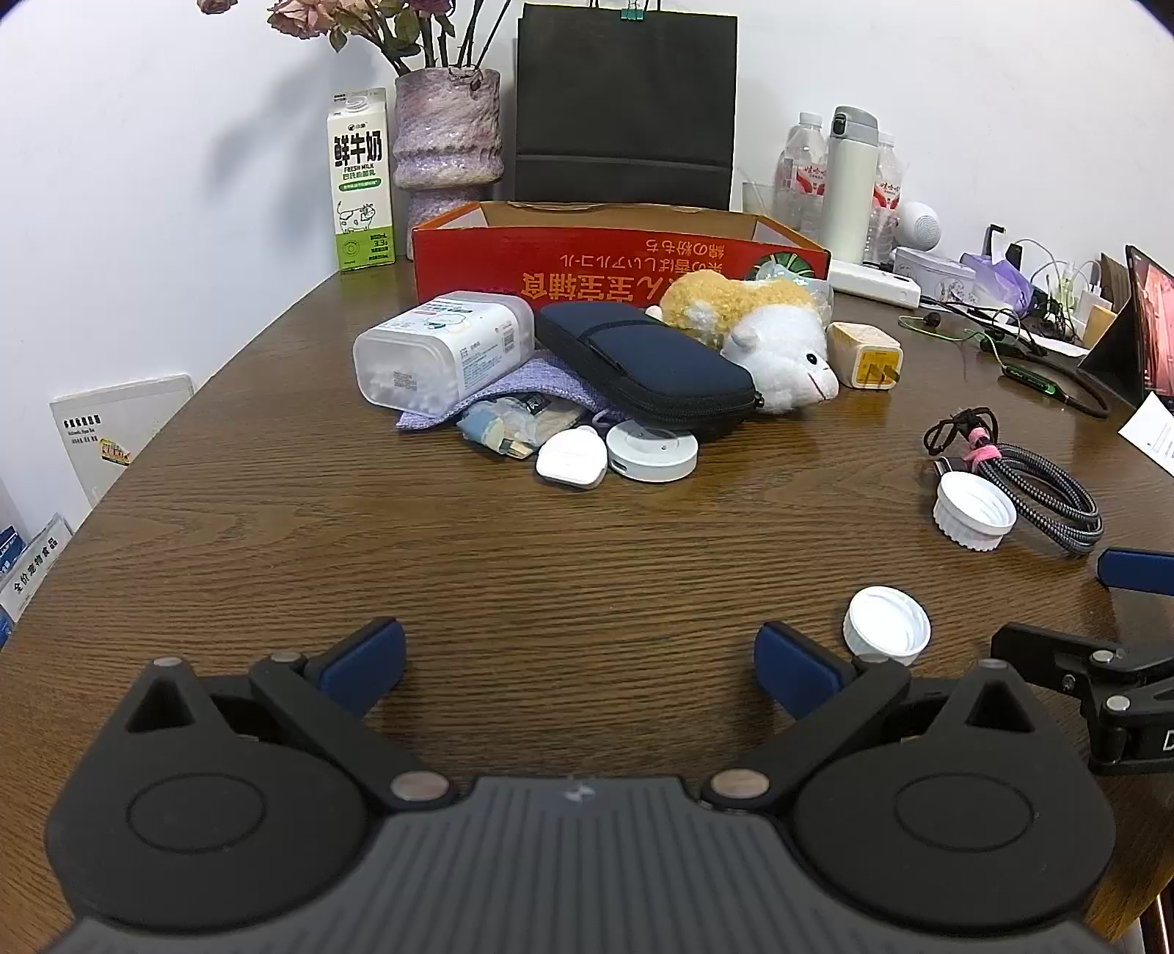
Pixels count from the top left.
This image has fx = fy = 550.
Is the small white charger under 0.05 metres across?
Yep

In camera terms, the target is the dark zip case at pixel x=650, y=371: what left/right, up/down and forward/back move should the small white charger at pixel x=571, y=459 make to get there?
0.035 metres right, 0.040 metres up and 0.014 metres forward

